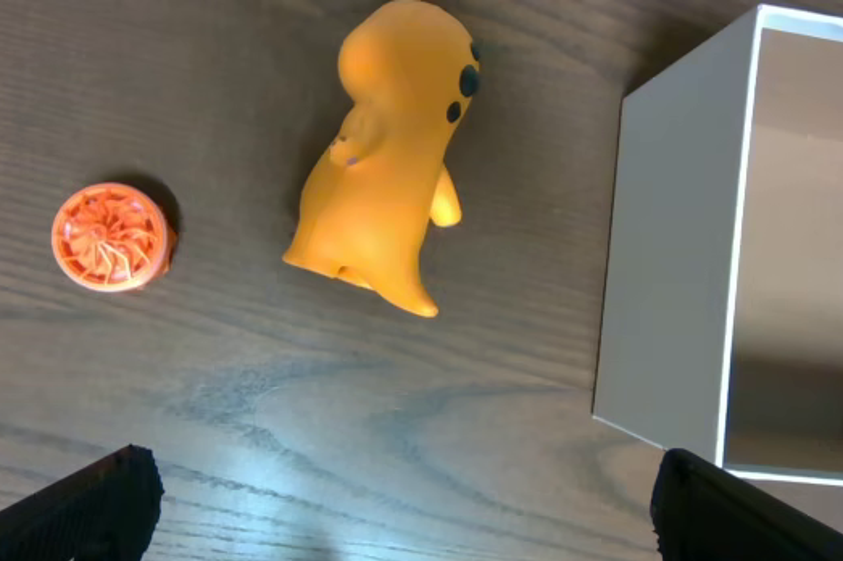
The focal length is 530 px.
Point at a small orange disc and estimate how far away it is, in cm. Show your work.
Position in the image: (113, 236)
Edges: (60, 263), (161, 213)
Size in the image = √((161 - 60)² + (263 - 213)²) = 113 px
Real size ≈ 5.1 cm
Depth = focal length × real size / size in the image = 530 × 5.1 / 113 = 23.9 cm
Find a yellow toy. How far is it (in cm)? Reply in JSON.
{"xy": [379, 187], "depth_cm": 22.0}
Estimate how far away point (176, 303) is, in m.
0.273
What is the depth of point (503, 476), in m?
0.294
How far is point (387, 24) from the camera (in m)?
0.229
